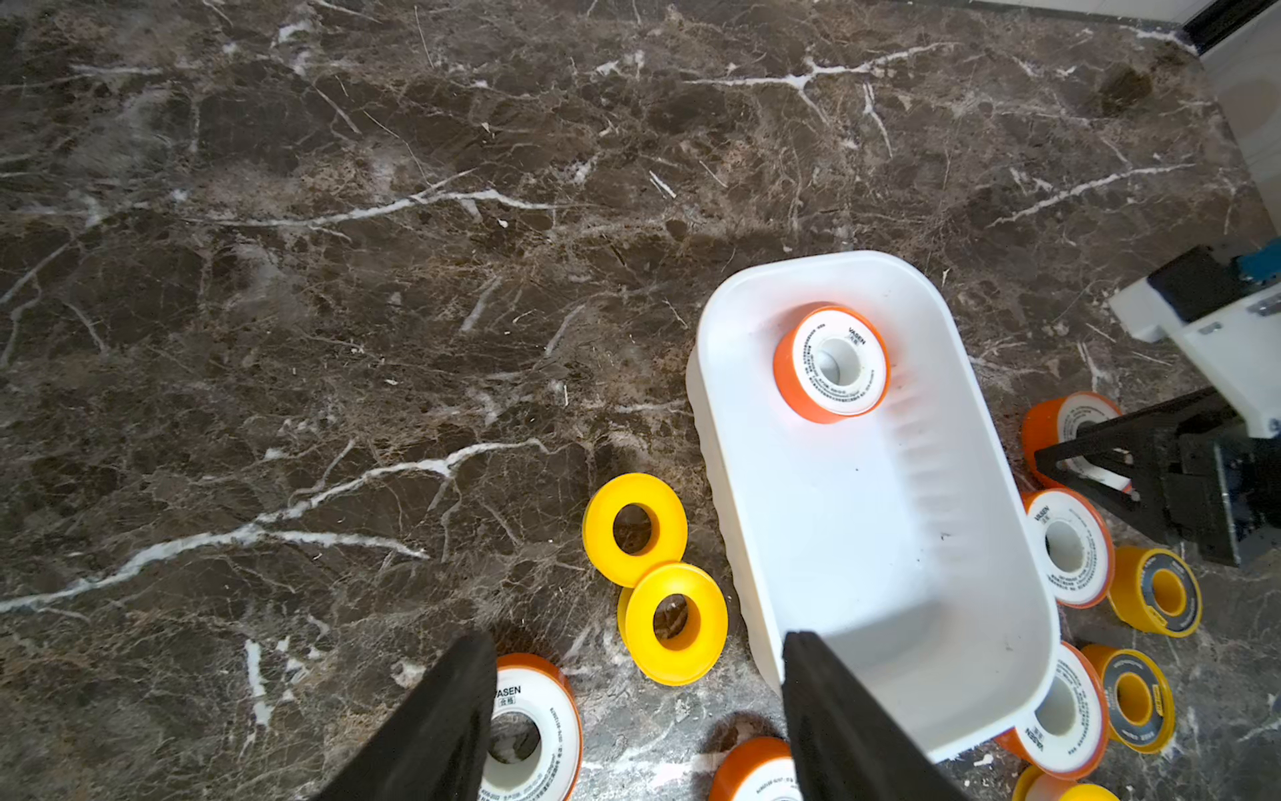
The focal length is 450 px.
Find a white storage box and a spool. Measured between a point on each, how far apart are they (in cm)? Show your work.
White storage box: pixel (869, 510), depth ≈ 29.7 cm
Spool: pixel (829, 357), depth ≈ 29.9 cm
Offset across the image ≈ 9.8 cm
Depth offset = 29.9 − 29.7 = 0.2 cm
Straight-line distance = √(offset across the image² + depth offset²) = √(9.8² + 0.2²) = 9.8 cm
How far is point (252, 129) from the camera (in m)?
0.288
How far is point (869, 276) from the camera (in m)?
0.284
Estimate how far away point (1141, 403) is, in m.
0.368
